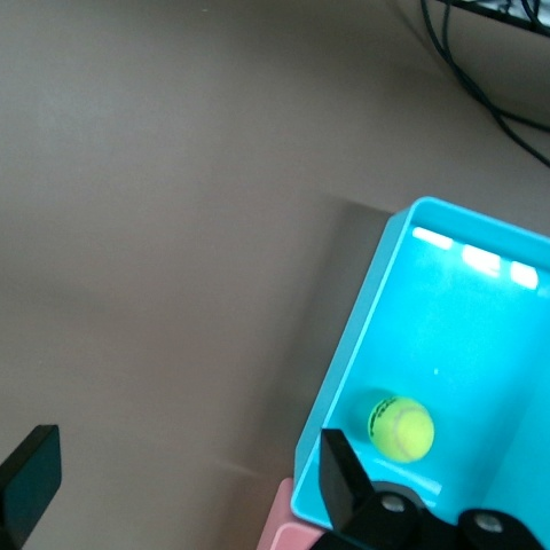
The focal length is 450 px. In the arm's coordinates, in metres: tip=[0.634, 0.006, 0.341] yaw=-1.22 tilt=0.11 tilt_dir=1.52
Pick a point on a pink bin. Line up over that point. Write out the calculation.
Pink bin: at (284, 532)
Spot straight below the gripper: (240, 306)
Error right in the picture: about 0.048 m
Error up in the picture: about -0.227 m
Picture right, in the arm's axes = (cos(yaw), sin(yaw)) = (cos(-1.22), sin(-1.22)) = (0.344, -0.939)
Picture up, in the arm's axes = (-sin(yaw), cos(yaw)) = (0.939, 0.344)
Move = error right * picture right + error up * picture up = 0.048 * (0.344, -0.939) + (-0.227) * (0.939, 0.344) = (-0.197, -0.123) m
Goal = tip + move = (0.634, 0.006) + (-0.197, -0.123) = (0.437, -0.117) m
Distance to move = sqrt((-0.197)^2 + (-0.123)^2) = 0.232 m
Lined up before moving (within 0.02 m)? 0.232 >= 0.02, so no
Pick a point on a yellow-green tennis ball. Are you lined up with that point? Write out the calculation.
Yellow-green tennis ball: at (399, 424)
Spot straight below the gripper: (240, 306)
Error right in the picture: about 0.163 m
Error up in the picture: about -0.112 m
Picture right, in the arm's axes = (cos(yaw), sin(yaw)) = (cos(-1.22), sin(-1.22)) = (0.344, -0.939)
Picture up, in the arm's axes = (-sin(yaw), cos(yaw)) = (0.939, 0.344)
Move = error right * picture right + error up * picture up = 0.163 * (0.344, -0.939) + (-0.112) * (0.939, 0.344) = (-0.049, -0.192) m
Goal = tip + move = (0.634, 0.006) + (-0.049, -0.192) = (0.585, -0.186) m
Distance to move = sqrt((-0.049)^2 + (-0.192)^2) = 0.198 m
Lined up (within 0.02 m)? 0.198 >= 0.02, so no
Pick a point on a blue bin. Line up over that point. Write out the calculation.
Blue bin: at (468, 320)
Spot straight below the gripper: (240, 306)
Error right in the picture: about 0.255 m
Error up in the picture: about -0.017 m
Picture right, in the arm's axes = (cos(yaw), sin(yaw)) = (cos(-1.22), sin(-1.22)) = (0.344, -0.939)
Picture up, in the arm's axes = (-sin(yaw), cos(yaw)) = (0.939, 0.344)
Move = error right * picture right + error up * picture up = 0.255 * (0.344, -0.939) + (-0.017) * (0.939, 0.344) = (0.072, -0.245) m
Goal = tip + move = (0.634, 0.006) + (0.072, -0.245) = (0.706, -0.239) m
Distance to move = sqrt(0.072^2 + (-0.245)^2) = 0.255 m
Lined up before moving (within 0.02 m)? 0.255 >= 0.02, so no
